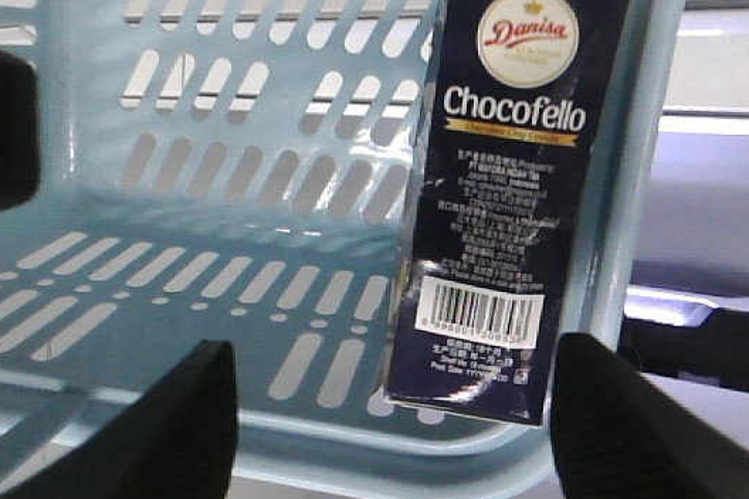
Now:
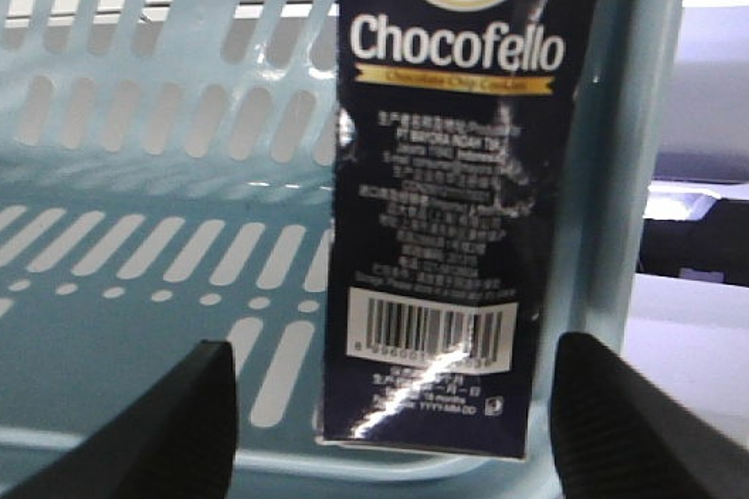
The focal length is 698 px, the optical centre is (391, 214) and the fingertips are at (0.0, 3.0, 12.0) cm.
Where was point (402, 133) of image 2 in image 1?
[473, 165]
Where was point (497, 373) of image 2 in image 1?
[525, 349]
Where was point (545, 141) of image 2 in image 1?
[570, 177]
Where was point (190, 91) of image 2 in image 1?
[269, 155]
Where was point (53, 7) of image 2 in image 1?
[167, 80]
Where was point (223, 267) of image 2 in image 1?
[287, 295]
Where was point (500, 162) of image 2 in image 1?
[538, 189]
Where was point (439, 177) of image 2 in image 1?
[495, 197]
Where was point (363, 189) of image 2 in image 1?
[441, 203]
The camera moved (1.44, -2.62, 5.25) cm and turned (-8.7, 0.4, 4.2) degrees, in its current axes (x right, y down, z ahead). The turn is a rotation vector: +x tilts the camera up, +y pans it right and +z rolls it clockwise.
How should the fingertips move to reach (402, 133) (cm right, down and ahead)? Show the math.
Same point in image 1: (473, 165)
Lens distortion: small
Corrected for the turn = (473, 165) rotated by (8.7, -0.4, -4.2) degrees = (462, 51)
Disparity in y = 51 - 133 = -82 px
Pixels from centre = 51 - 214 = -163 px
Depth = (focal length · move down - pixels from centre · move ahead) / disparity = (698 · (-2.62) - (-163) · 5.25) / (-82) = (-1828.76 - (-855.75)) / (-82) = -973.01 / (-82) = 11.9 cm
Right of the camera = (x - centre x) · depth / focal length = (402 - 391) · 11.9 / 698 = 0.2 cm
Down from the camera = (y - centre y) · depth / focal length = (133 - 214) · 11.9 / 698 = -1.4 cm
From the fingertips = (right, down, depth) - fingertips = (0.2, -1.4, 11.9) - (0.0, 3.0, 12.0) = (0.2, -4.4, -0.1) cm
Between the fingers? no
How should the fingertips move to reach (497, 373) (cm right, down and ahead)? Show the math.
Same point in image 1: (525, 349)
Lens distortion: small
Corrected for the turn = (525, 349) rotated by (8.7, -0.4, -4.2) degrees = (523, 232)
Disparity in y = 232 - 373 = -141 px
Pixels from centre = 232 - 214 = 18 px
Depth = (focal length · move down - pixels from centre · move ahead) / disparity = (698 · (-2.62) - 18 · 5.25) / (-141) = (-1828.76 - 94.5) / (-141) = -1923.26 / (-141) = 13.6 cm
Right of the camera = (x - centre x) · depth / focal length = (497 - 391) · 13.6 / 698 = 2.1 cm
Down from the camera = (y - centre y) · depth / focal length = (373 - 214) · 13.6 / 698 = 3.1 cm
From the fingertips = (right, down, depth) - fingertips = (2.1, 3.1, 13.6) - (0.0, 3.0, 12.0) = (2.1, 0.1, 1.6) cm
Between the fingers? maybe
